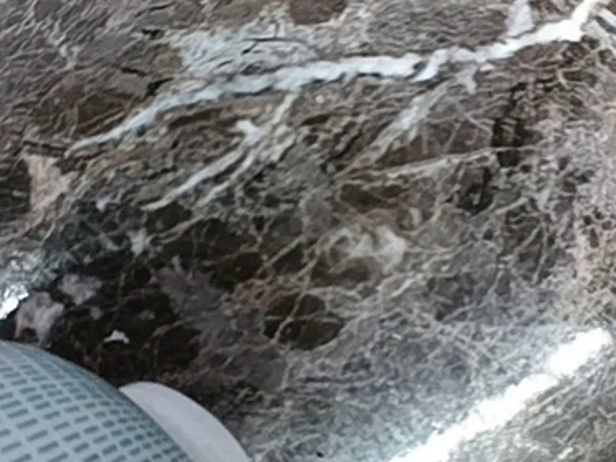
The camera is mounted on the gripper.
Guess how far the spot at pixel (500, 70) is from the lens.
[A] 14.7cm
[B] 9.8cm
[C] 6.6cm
[A]
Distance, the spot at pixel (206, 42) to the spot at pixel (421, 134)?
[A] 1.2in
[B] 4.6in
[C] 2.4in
[C]
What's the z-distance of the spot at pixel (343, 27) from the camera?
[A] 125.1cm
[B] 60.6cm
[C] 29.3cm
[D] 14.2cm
[D]
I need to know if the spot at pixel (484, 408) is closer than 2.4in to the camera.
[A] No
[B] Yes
[A]
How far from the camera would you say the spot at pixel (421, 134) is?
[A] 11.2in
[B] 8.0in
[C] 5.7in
[C]
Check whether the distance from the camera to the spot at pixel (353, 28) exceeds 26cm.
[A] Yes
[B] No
[B]
